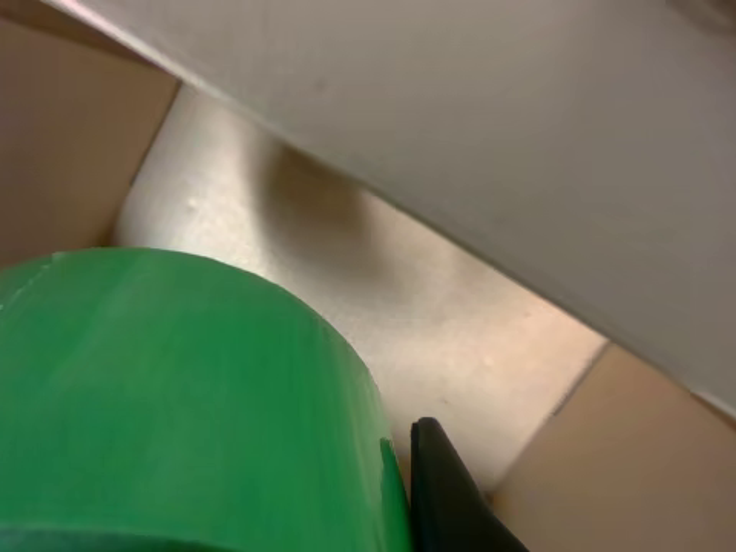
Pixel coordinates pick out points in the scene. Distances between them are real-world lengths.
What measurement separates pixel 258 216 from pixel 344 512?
0.444 ft

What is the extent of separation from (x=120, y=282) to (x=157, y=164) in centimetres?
11.5

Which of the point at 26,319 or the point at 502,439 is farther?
the point at 502,439

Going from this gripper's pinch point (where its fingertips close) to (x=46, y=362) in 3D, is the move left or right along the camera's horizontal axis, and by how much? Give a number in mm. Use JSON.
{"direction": "left", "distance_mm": 43}

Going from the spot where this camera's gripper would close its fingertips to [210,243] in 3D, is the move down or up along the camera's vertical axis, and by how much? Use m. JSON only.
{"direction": "up", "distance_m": 0.046}

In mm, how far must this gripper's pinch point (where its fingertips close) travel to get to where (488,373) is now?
115

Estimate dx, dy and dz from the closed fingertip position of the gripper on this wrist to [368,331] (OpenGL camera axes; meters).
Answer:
(-0.004, 0.013, -0.099)

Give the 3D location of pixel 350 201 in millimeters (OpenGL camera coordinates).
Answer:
(-6, 27, -180)

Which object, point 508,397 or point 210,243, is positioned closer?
point 210,243

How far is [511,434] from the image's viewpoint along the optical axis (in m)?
0.21

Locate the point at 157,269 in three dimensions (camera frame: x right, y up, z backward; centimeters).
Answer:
(-3.2, 0.1, -7.7)

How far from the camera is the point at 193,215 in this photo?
0.18 m

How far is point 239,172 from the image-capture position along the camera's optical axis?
17.6cm

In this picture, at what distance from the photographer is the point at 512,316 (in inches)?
7.63

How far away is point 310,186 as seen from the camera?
7.02 inches

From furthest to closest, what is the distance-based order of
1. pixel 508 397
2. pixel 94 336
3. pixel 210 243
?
pixel 508 397, pixel 210 243, pixel 94 336

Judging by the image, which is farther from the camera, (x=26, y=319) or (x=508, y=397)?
(x=508, y=397)

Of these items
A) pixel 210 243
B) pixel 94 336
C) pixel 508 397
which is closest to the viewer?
pixel 94 336

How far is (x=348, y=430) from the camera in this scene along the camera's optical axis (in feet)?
0.24

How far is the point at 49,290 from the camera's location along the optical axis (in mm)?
71

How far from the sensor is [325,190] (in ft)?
0.59

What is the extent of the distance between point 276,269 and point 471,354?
0.08 meters

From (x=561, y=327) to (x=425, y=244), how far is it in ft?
0.22

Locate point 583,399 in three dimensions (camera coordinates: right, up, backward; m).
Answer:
(0.088, -0.050, -0.198)

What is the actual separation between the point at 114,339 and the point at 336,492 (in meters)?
0.03

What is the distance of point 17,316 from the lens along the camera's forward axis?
6.7 cm
